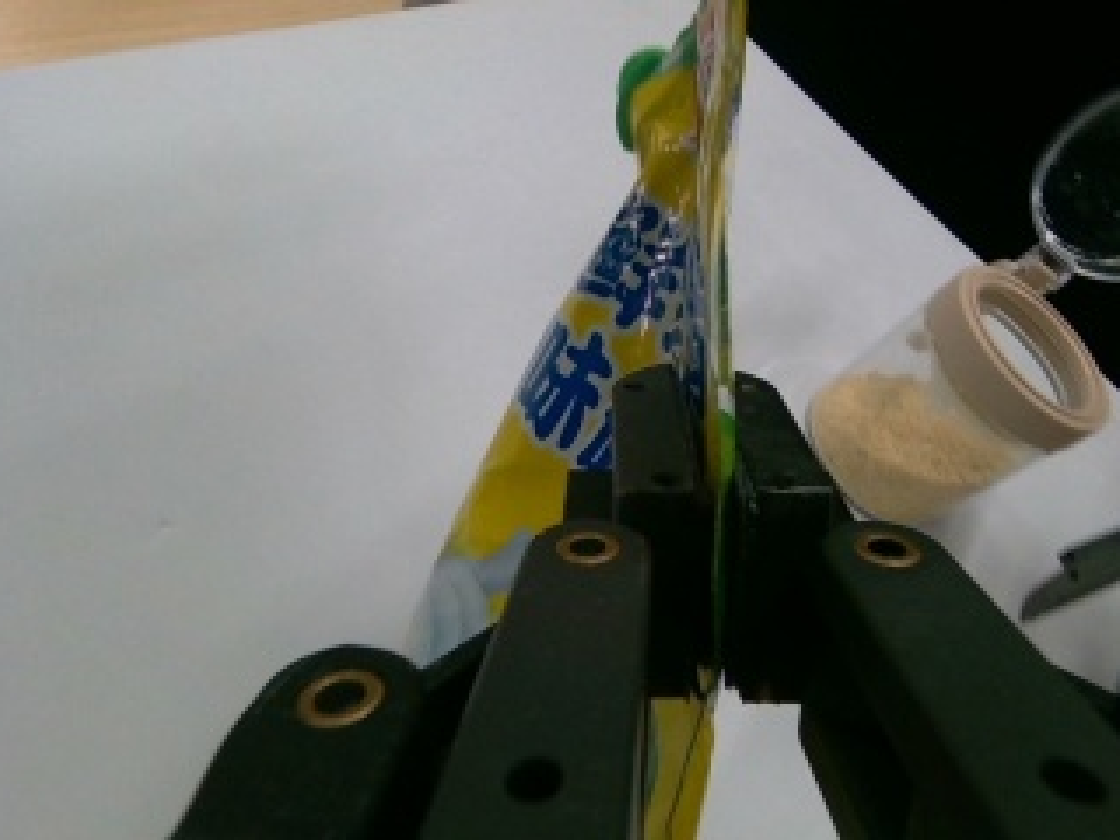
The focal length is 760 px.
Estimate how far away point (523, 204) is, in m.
0.339
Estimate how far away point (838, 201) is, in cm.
48.6
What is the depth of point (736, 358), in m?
0.355
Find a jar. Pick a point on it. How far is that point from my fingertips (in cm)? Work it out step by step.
Where the fingertips would meet: pixel (680, 433), depth ≈ 11.2 cm
Jar: pixel (974, 393), depth ≈ 28.2 cm
Forward = object depth - fingertip depth = 28.2 - 11.2 = 17.0 cm
Right of the fingertips ≈ 12.5 cm
Down from the fingertips ≈ -1.2 cm
Straight-line distance = √(forward² + right² + down²) = √(17.0² + 12.5² + (-1.2)²) = 21.1 cm
